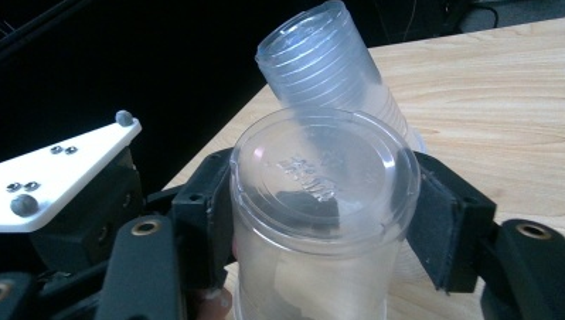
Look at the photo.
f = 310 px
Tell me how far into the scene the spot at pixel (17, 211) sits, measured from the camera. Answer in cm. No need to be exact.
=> Roughly 10 cm.
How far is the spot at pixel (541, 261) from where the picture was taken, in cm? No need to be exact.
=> Roughly 6 cm.
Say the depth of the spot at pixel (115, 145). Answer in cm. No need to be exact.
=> Roughly 13 cm.
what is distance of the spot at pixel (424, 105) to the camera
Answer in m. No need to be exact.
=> Roughly 0.35 m.
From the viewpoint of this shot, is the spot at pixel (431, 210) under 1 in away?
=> No.
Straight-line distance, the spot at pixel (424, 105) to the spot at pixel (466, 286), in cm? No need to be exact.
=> Roughly 31 cm.
